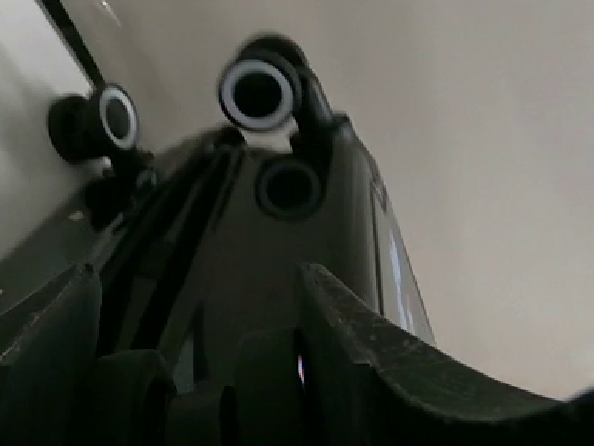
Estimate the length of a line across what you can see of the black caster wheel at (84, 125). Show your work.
Actual span ~ 7.0 cm
Endpoints: (49, 135), (136, 113)
Span in pixels = sqrt((136 - 49)**2 + (135 - 113)**2) = 90 px
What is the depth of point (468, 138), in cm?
55.1
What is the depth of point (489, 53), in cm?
49.0
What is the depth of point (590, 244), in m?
0.627
